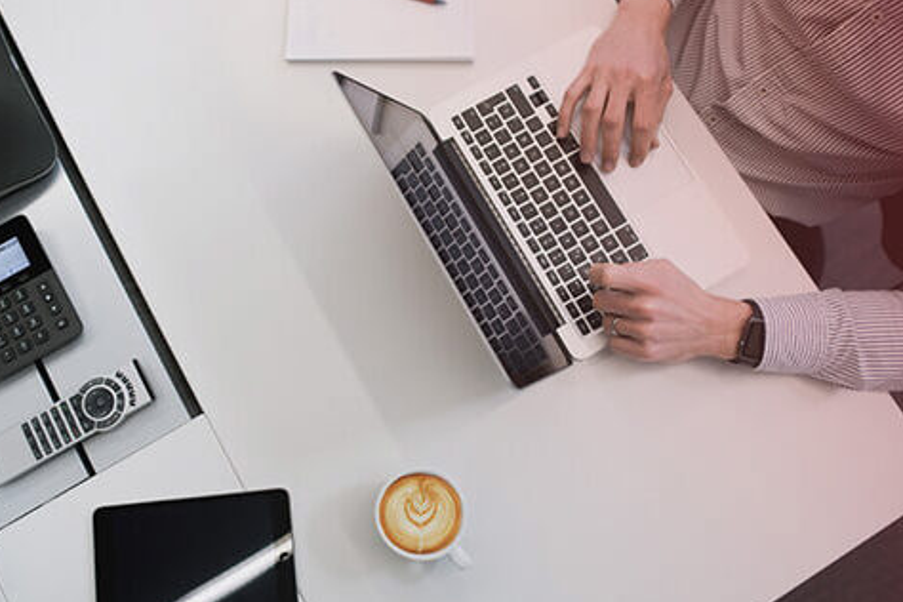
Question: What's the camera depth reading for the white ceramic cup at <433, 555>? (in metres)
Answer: about 1.061m

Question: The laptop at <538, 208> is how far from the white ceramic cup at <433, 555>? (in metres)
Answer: about 0.395m

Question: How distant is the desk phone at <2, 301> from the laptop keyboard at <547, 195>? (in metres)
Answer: about 0.628m

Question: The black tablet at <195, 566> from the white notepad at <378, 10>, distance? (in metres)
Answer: about 0.676m

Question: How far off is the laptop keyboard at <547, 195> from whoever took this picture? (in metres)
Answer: about 1.160m

